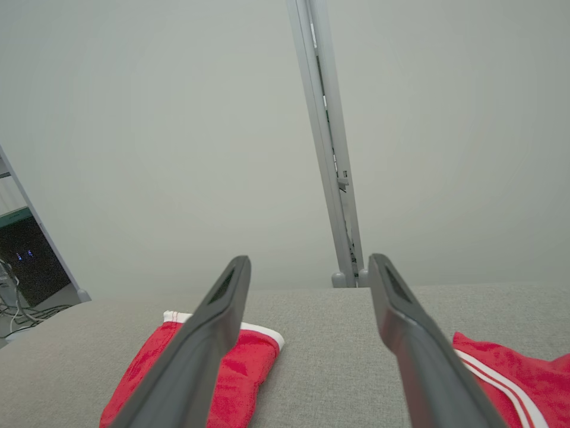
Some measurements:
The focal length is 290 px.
Of the two, the spot at pixel x=333, y=391 and the spot at pixel x=437, y=72, the one nearest the camera is the spot at pixel x=333, y=391.
The distance between the lens and the spot at pixel x=465, y=259 is 0.653m.
Going straight from the spot at pixel x=39, y=276 to the spot at pixel x=437, y=72 covers 1.843m.
